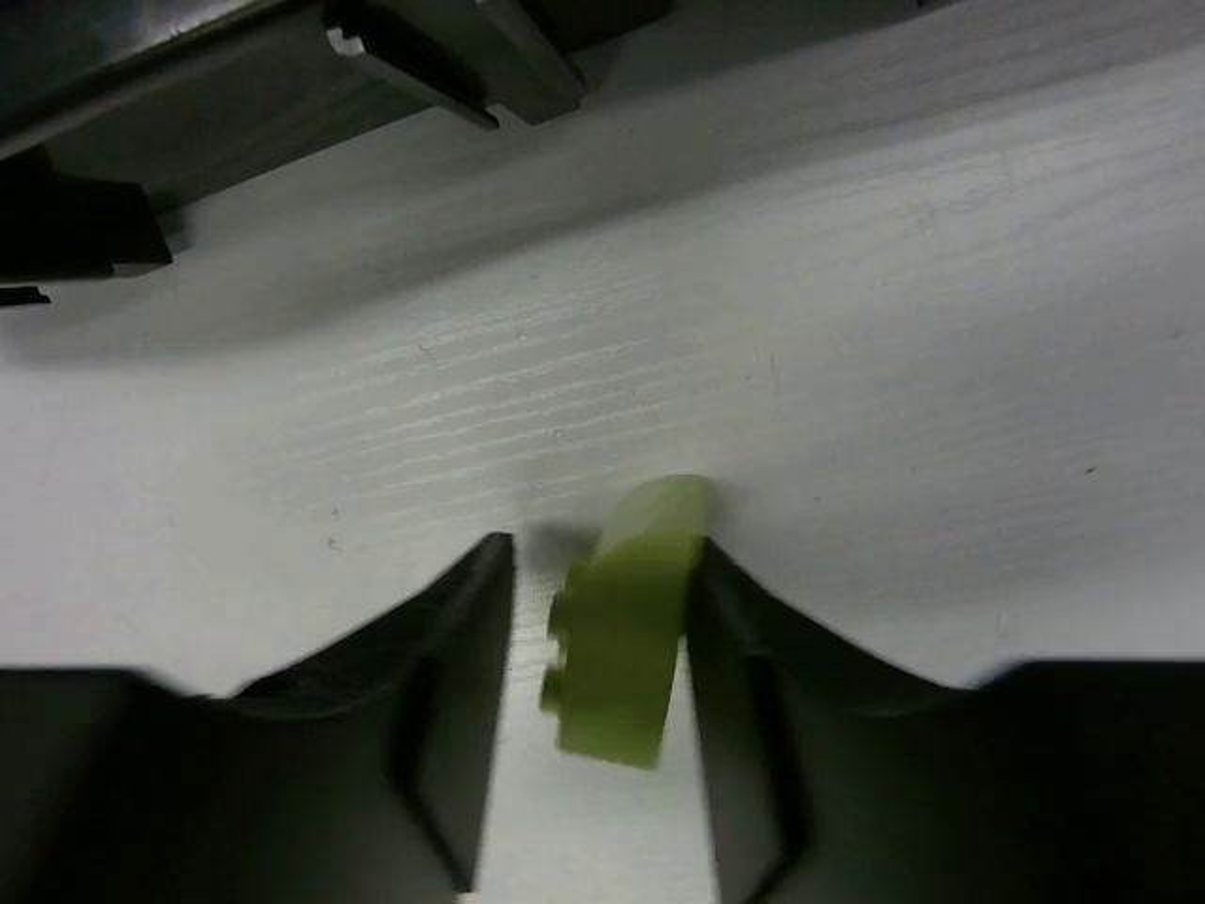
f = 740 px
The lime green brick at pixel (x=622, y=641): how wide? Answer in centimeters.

2.3 centimeters

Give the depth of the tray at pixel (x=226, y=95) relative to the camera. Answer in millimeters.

95 millimeters

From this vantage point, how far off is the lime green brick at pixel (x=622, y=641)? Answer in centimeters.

12.4 centimeters

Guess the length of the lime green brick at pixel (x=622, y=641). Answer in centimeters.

5.3 centimeters

